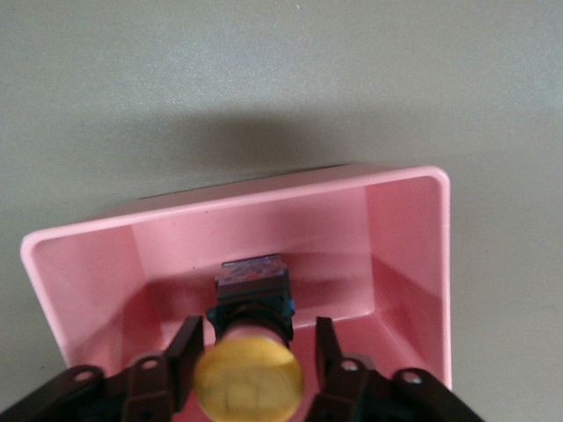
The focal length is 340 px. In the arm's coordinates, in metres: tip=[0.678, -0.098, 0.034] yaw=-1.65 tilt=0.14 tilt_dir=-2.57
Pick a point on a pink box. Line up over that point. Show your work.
Pink box: pixel (358, 232)
Where the gripper would land: (259, 300)
Gap right in the picture ≈ 0.057 m
Gap up in the picture ≈ 0.040 m
Picture right, in the arm's axes = (cos(yaw), sin(yaw)) = (cos(-1.65), sin(-1.65)) = (-0.079, -0.997)
Picture up, in the arm's axes = (-sin(yaw), cos(yaw)) = (0.997, -0.079)
Move = gap right × picture right + gap up × picture up = 0.057 × (-0.079, -0.997) + 0.040 × (0.997, -0.079) = (0.035, -0.060) m
New position = tip + move = (0.678, -0.098) + (0.035, -0.060) = (0.713, -0.158) m
Length of the move = √(0.035² + (-0.060)²) = 0.069 m
Lined up before the move (within 0.02 m)? 0.069 ≥ 0.02, so no
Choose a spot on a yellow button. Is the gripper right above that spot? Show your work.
Yellow button: pixel (249, 377)
Where the gripper would land: (259, 300)
Gap right in the picture ≈ -0.005 m
Gap up in the picture ≈ 0.019 m, after correcting for the viewing angle (in raw pixels, the point is below the landing spot)
Picture right, in the arm's axes = (cos(yaw), sin(yaw)) = (cos(-1.65), sin(-1.65)) = (-0.079, -0.997)
Picture up, in the arm's axes = (-sin(yaw), cos(yaw)) = (0.997, -0.079)
Move = gap right × picture right + gap up × picture up = -0.005 × (-0.079, -0.997) + 0.019 × (0.997, -0.079) = (0.019, 0.003) m
New position = tip + move = (0.678, -0.098) + (0.019, 0.003) = (0.697, -0.095) m
Length of the move = √(0.019² + 0.003²) = 0.019 m
Lined up (within 0.02 m)? 0.019 < 0.02, so yes
